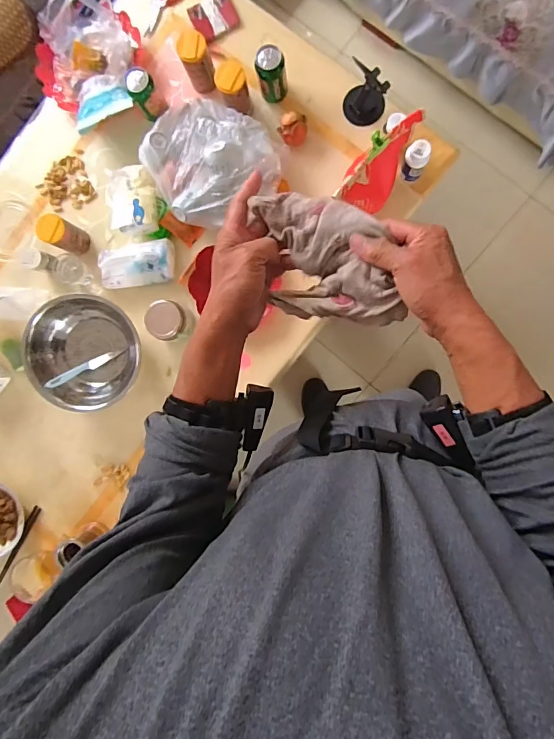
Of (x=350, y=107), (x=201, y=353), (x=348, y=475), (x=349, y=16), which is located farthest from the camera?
(x=349, y=16)

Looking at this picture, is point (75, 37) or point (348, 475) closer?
point (348, 475)

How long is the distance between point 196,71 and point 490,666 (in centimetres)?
112.8

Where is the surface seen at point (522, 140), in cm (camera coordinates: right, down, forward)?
(78.3, -73.1, 134.3)

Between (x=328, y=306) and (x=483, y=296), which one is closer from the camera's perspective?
(x=328, y=306)

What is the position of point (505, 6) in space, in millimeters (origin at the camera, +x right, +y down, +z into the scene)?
(559, -889, 1026)

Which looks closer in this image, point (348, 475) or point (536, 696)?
point (536, 696)

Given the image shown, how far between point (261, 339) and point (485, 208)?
983 mm

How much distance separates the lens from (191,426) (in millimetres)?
412

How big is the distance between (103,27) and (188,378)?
1047 millimetres

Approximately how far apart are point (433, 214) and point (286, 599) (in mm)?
1646

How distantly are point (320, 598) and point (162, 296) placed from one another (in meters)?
0.903

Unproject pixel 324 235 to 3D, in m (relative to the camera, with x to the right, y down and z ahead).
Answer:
(0.048, -0.136, 0.431)

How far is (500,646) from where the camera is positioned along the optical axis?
21.1 centimetres

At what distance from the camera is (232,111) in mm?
933

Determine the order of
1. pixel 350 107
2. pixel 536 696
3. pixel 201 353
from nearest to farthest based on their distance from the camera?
pixel 536 696 < pixel 201 353 < pixel 350 107

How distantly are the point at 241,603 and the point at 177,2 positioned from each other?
130.3 centimetres

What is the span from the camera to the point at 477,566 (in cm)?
26.8

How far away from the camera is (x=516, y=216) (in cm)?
138.8

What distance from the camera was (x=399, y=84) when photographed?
1442 millimetres

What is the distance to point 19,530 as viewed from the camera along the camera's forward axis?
1.059 meters

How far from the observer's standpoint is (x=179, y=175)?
2.970ft

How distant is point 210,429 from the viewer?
1.369ft
